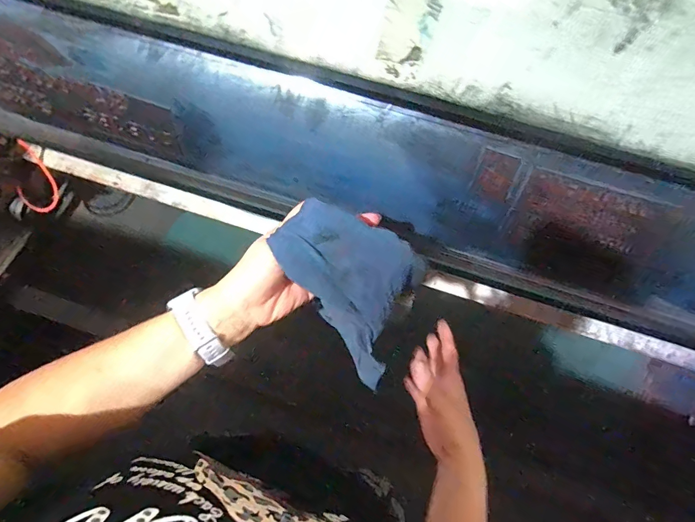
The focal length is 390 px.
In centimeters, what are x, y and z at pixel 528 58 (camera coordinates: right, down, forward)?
(13.4, -14.9, 28.8)

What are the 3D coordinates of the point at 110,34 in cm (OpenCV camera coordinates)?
(-26.3, -25.1, 43.2)

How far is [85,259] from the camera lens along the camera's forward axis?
5.135ft

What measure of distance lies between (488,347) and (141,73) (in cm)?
109.6

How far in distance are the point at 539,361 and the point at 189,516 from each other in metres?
1.164

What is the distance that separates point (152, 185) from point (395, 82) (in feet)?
3.565

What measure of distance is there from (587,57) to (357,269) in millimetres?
233

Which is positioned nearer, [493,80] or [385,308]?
[493,80]

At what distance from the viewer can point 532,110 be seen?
32.4cm

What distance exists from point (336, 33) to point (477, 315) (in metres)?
1.057

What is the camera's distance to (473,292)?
42.77 inches

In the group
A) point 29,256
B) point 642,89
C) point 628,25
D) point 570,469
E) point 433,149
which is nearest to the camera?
point 628,25

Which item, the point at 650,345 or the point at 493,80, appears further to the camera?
the point at 650,345

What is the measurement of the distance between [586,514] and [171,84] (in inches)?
51.19

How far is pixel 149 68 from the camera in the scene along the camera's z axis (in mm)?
456

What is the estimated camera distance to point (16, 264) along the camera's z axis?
140.1 centimetres

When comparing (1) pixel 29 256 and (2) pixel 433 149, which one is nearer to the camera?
(2) pixel 433 149

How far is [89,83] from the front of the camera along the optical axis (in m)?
0.472

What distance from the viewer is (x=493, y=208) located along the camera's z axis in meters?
0.443

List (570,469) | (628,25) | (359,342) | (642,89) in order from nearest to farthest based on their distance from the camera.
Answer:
1. (628,25)
2. (642,89)
3. (359,342)
4. (570,469)

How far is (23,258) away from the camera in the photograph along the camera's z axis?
140.7 centimetres

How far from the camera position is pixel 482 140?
1.328ft

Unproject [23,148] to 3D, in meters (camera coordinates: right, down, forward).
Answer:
(-0.986, -0.341, 1.185)
